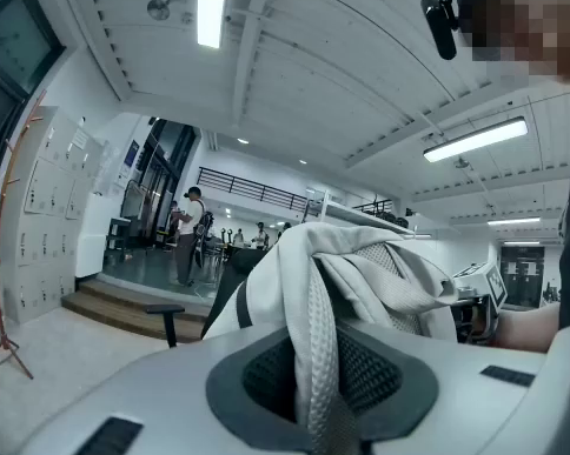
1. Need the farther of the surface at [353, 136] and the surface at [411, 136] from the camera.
The surface at [353, 136].
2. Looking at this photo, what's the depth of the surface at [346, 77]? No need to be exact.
1.5 m.
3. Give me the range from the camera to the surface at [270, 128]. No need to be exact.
2.7 m.
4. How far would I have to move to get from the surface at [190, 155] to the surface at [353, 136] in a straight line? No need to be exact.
6.5 m.
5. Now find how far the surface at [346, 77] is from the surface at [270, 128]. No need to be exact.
1.5 m.
